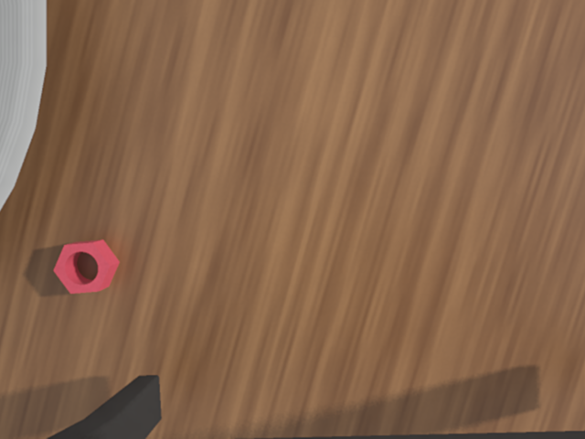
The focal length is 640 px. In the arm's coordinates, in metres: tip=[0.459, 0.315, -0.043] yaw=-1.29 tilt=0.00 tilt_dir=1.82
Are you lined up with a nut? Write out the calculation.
Nut: at (71, 271)
Going straight down, the gripper lands at: (372, 379)
Gap right in the image: about -0.079 m
Gap up in the image: about 0.033 m
Image right, in the arm's axes = (cos(yaw), sin(yaw)) = (cos(-1.29), sin(-1.29)) = (0.277, -0.961)
Image up, in the arm's axes = (-sin(yaw), cos(yaw)) = (0.961, 0.277)
Move = gap right * image right + gap up * image up = -0.079 * (0.277, -0.961) + 0.033 * (0.961, 0.277) = (0.010, 0.085) m
Goal = tip + move = (0.459, 0.315) + (0.010, 0.085) = (0.469, 0.400) m
Distance to move = sqrt(0.010^2 + 0.085^2) = 0.086 m
Lined up (within 0.02 m)? 0.086 >= 0.02, so no
